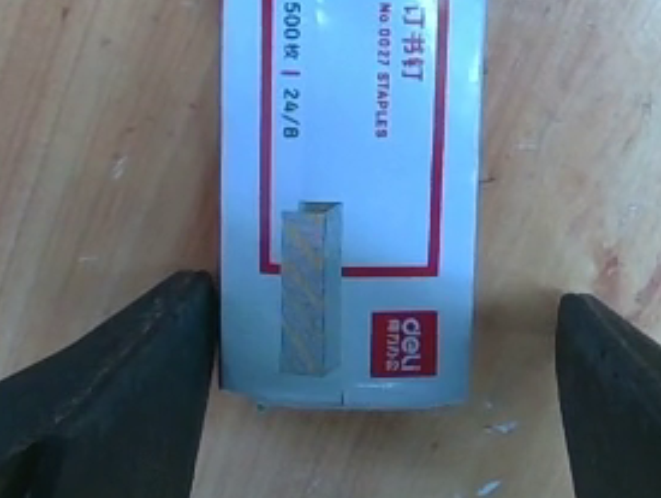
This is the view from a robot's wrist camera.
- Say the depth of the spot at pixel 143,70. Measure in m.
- 0.148 m from the camera.
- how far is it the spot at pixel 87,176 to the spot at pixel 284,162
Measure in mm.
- Estimated: 36 mm.
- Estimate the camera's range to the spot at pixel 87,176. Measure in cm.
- Looks like 15.2 cm.
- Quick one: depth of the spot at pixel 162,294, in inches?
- Close to 5.4 in.
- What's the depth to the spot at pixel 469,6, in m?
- Somewhere near 0.130 m.
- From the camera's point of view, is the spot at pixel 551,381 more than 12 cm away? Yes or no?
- Yes.
